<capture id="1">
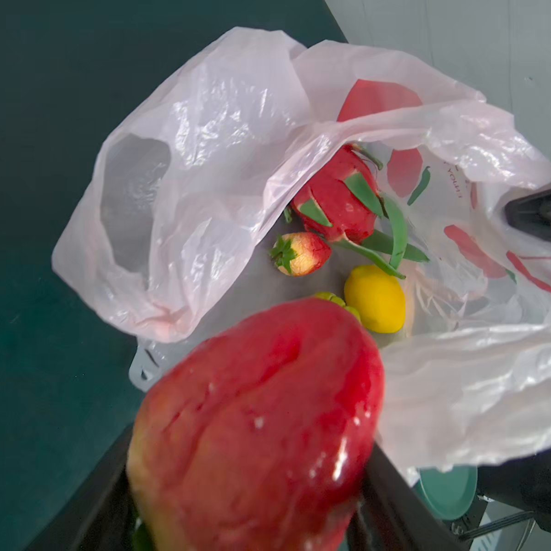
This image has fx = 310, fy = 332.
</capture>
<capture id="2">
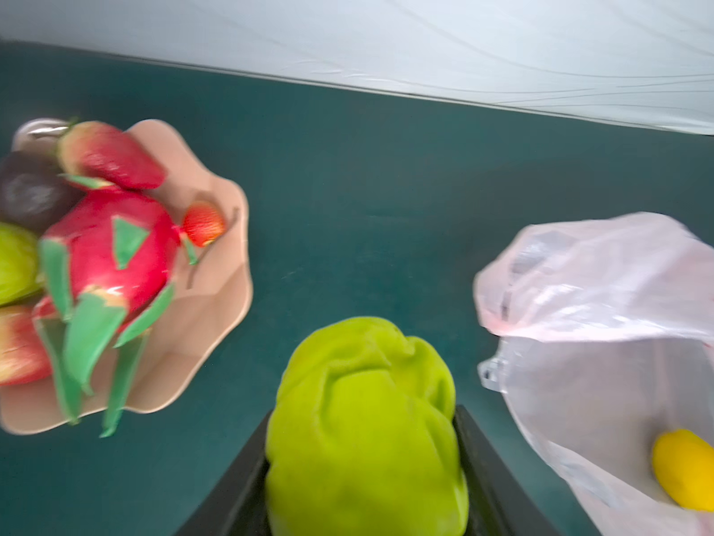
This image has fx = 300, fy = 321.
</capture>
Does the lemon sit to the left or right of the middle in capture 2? right
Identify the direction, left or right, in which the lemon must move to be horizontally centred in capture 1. left
